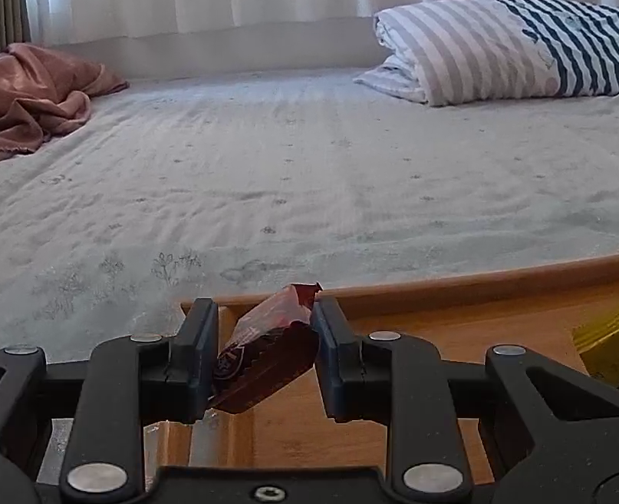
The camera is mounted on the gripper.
Work out how far the spot at pixel (201, 193) is from the spot at pixel (353, 441). Measure in millimetres. No need to be exact. -> 413 millimetres.
Please determine whether the spot at pixel (199, 121) is closer to the camera than the spot at pixel (353, 441). -> No.
Distance of the spot at pixel (107, 418) from the lens in millimetres? No need to be exact. -> 77 millimetres.
Work out how far the spot at pixel (261, 22) is from the camera's viewpoint. Measure in millimetres. No need to be exact. -> 1486 millimetres.
Could you estimate how far the spot at pixel (566, 70) is from the camera in millimetres? No need to be exact. -> 1096 millimetres.
what is distance of the spot at pixel (473, 303) to the camera
Measure in millimetres. No need to be exact. -> 364 millimetres.
